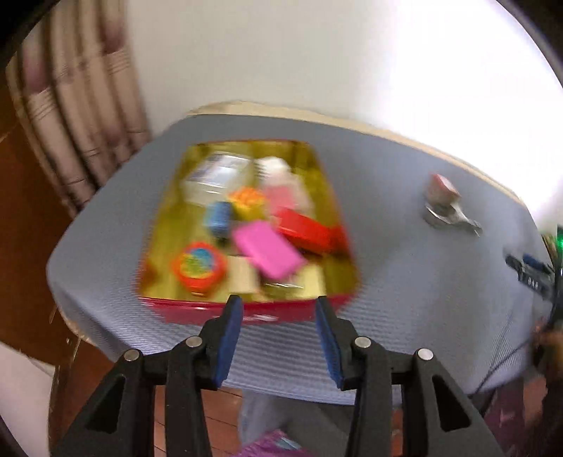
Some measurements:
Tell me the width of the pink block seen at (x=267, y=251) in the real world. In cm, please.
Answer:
3.6 cm
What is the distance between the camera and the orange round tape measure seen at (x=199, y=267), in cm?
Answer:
18.8 cm
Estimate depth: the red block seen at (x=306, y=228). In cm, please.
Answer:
21.2 cm
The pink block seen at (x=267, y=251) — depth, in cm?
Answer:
18.4 cm
